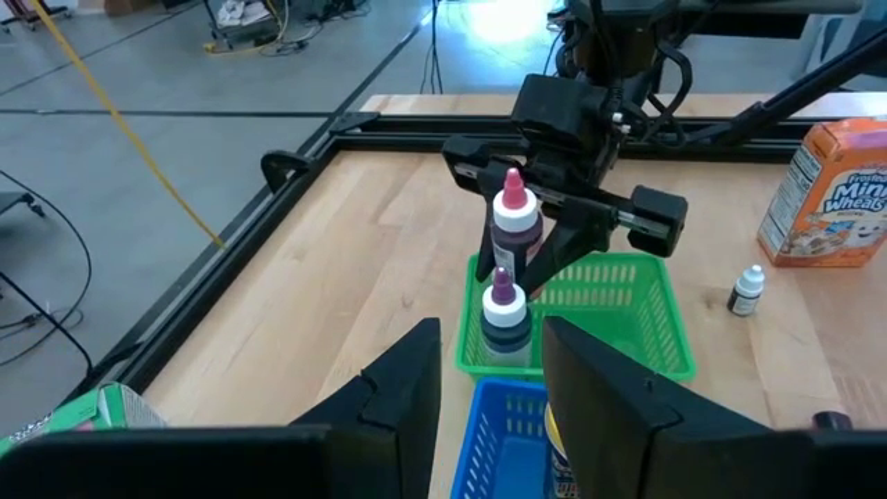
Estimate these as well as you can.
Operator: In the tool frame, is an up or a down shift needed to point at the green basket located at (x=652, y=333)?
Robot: down
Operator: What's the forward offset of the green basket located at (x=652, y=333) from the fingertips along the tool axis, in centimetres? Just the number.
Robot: 19.7
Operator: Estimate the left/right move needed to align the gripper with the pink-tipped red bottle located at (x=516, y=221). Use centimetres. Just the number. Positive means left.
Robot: -3.1
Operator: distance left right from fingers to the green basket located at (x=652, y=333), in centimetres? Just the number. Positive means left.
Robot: -14.2
